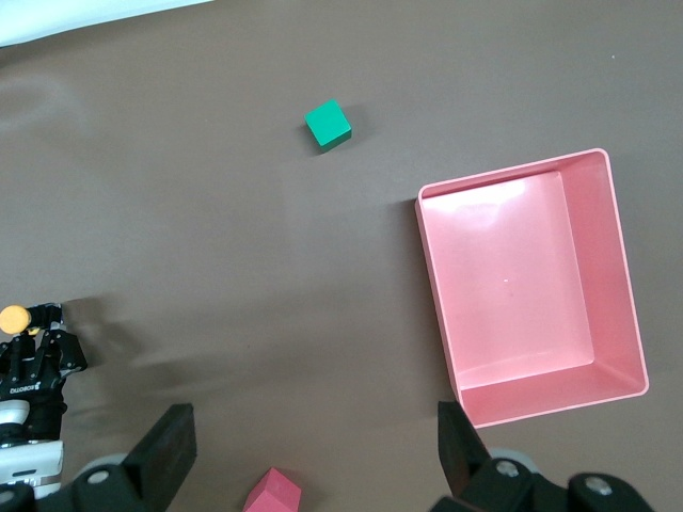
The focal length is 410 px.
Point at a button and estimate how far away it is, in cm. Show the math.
Pixel: (14, 318)
Edge pixels: (15, 305), (15, 334)
Size in pixels = 334 − 305 = 29 px
Actual size ≈ 3.7 cm
Distance = focal length × actual size / size in pixels = 410 × 3.7 / 29 = 52.3 cm
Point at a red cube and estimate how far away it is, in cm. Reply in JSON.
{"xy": [272, 493], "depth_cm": 59.2}
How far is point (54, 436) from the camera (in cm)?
48.7
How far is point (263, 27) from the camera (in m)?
0.603
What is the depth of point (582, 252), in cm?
60.2
